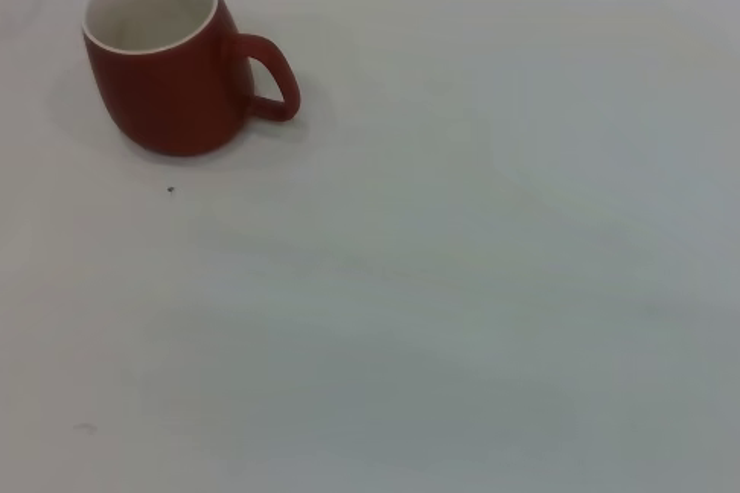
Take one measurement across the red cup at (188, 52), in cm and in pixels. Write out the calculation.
Real size ≈ 9.0 cm
Opposite edges: (99, 89), (239, 32)
Size in the image = sqrt((239 - 99)^2 + (89 - 32)^2) = 151 px
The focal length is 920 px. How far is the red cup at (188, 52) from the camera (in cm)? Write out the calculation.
Distance from the camera = focal length * real size / size in the image = 920 * 9.0 / 151 = 54.8 cm
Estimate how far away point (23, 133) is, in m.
0.61
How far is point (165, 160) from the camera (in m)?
0.60
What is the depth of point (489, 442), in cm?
49.6
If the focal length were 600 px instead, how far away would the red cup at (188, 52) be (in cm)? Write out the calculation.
Distance from the camera = focal length * real size / size in the image = 600 * 9.0 / 151 = 35.8 cm
